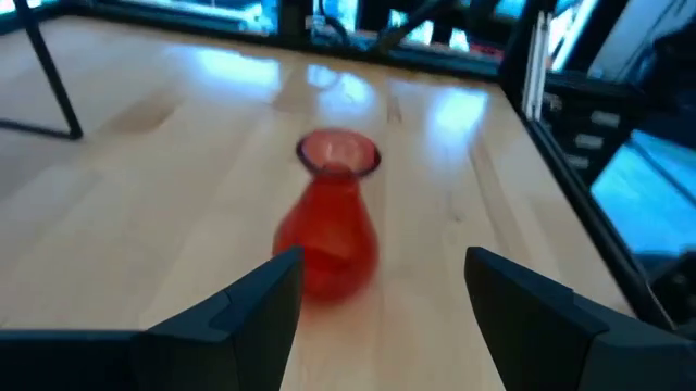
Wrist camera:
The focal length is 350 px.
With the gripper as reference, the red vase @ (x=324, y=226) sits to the left.
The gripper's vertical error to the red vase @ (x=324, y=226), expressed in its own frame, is 24 mm down.
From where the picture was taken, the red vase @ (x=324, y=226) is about 191 mm away.
